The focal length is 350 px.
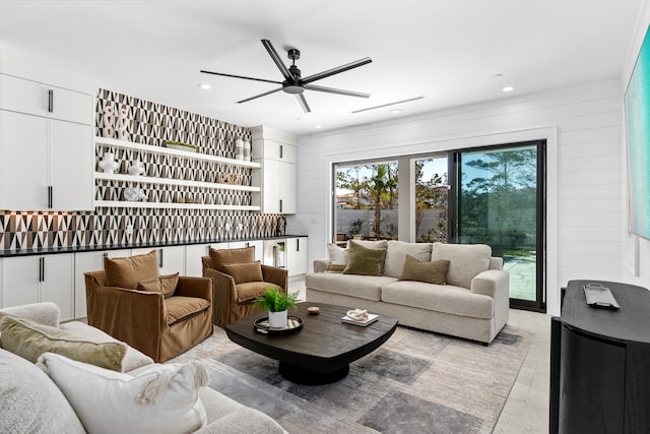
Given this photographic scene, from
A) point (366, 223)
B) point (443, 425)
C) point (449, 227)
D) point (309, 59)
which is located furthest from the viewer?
point (366, 223)

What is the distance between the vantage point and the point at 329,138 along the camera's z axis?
21.8ft

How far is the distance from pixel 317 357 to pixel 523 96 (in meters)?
4.34

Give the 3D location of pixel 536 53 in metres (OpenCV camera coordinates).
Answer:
(2.10, -1.62, 3.50)

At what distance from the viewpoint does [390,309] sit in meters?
3.98

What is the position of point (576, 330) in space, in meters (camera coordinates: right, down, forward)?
(0.86, 0.39, 1.20)

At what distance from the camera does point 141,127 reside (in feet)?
16.3

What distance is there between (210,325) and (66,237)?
2.30 m

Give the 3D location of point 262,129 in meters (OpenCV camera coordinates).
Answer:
(-1.13, -1.57, 6.36)

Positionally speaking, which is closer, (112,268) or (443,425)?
(443,425)

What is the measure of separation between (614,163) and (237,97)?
4.68 metres

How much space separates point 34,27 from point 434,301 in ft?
14.6

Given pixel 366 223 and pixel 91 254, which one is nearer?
pixel 91 254

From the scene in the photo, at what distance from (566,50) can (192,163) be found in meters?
5.06

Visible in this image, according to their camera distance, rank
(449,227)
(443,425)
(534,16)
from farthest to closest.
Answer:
(449,227) → (534,16) → (443,425)

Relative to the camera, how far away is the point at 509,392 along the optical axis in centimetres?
250

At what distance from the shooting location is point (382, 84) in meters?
4.32

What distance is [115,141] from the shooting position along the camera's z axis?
14.6ft

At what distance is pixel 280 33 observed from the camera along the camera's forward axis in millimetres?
3125

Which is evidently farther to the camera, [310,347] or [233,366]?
[233,366]

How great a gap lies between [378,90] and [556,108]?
2.23 m

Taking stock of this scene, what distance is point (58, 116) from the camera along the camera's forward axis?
389cm

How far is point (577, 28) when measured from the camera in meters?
3.05
